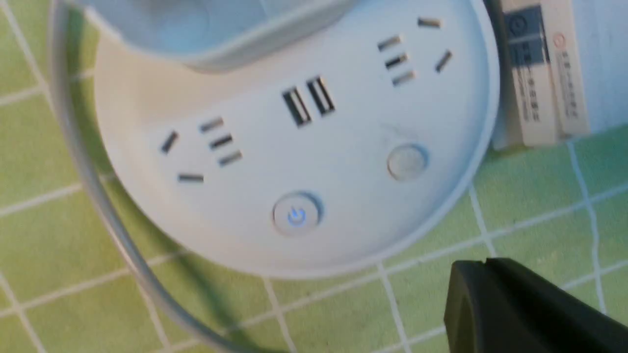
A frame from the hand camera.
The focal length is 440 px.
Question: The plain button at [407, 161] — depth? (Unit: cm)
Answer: about 16.3 centimetres

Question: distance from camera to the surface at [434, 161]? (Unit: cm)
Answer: about 16.5 centimetres

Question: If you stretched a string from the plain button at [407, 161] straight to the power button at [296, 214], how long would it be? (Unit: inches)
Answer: about 1.8 inches

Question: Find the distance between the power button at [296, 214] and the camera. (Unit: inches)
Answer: about 6.4 inches

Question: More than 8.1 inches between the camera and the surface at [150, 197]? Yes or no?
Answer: no

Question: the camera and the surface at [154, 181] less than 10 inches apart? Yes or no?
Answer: yes

